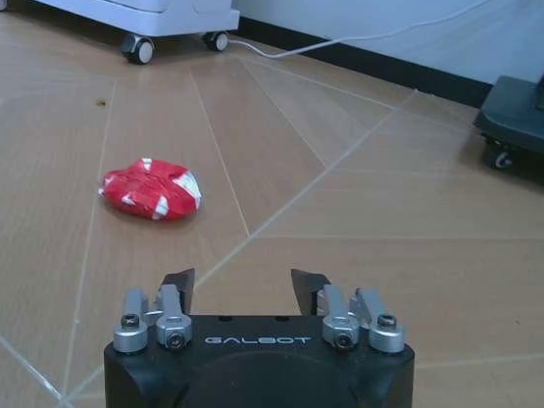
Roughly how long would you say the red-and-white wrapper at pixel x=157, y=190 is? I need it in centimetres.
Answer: 9.1 centimetres.
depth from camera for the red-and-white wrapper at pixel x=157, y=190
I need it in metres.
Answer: 0.338 metres.
